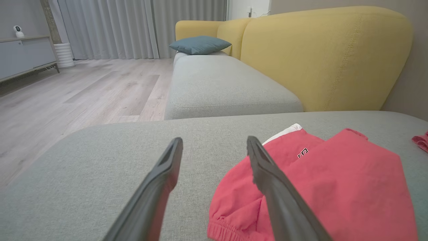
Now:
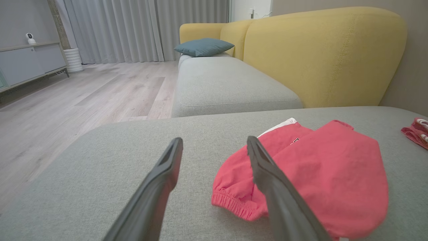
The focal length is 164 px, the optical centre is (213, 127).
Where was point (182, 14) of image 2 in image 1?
[178, 11]
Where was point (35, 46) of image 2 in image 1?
[23, 39]
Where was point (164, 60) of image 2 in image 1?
[159, 57]
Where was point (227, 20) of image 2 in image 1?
[224, 19]
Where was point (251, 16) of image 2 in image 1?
[249, 14]
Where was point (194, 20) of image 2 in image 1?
[190, 18]
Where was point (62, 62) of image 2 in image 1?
[52, 57]
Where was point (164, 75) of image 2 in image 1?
[158, 72]
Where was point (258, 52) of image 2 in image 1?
[257, 51]
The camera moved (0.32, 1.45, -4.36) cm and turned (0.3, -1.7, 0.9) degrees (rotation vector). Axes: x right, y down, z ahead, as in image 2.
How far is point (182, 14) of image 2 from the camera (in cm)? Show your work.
Same point in image 1: (178, 11)
Lens distortion: small
With the camera's turn undone = (178, 11) rotated by (-0.3, 1.7, -0.9) degrees = (181, 13)
Shift in x = 181 − 182 = -1 px, too small to triangulate
Depth by eye ≈ 316.5 cm
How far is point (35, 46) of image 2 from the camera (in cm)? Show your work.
Same point in image 1: (23, 39)
Lens distortion: too large to triangulate
Depth by eye ≈ 181.7 cm
